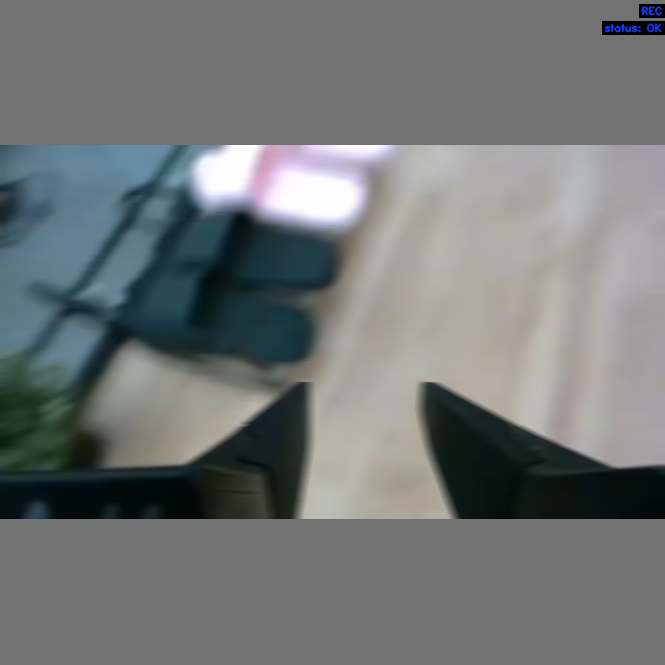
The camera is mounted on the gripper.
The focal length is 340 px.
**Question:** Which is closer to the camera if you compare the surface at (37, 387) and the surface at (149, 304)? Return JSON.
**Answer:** {"result": "surface at (37, 387)"}

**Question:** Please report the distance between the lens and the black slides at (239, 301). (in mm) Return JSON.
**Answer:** {"result_mm": 373}

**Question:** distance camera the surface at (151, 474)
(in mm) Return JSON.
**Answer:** {"result_mm": 35}

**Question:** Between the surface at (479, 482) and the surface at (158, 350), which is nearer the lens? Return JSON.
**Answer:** {"result": "surface at (479, 482)"}

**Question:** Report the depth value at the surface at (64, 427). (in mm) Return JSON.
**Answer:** {"result_mm": 291}

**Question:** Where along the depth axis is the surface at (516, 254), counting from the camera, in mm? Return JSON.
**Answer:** {"result_mm": 440}

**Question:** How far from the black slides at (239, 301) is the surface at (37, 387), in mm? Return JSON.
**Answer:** {"result_mm": 192}

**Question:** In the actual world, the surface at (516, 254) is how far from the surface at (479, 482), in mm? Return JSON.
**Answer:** {"result_mm": 445}

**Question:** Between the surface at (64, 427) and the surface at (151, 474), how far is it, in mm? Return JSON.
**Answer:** {"result_mm": 342}

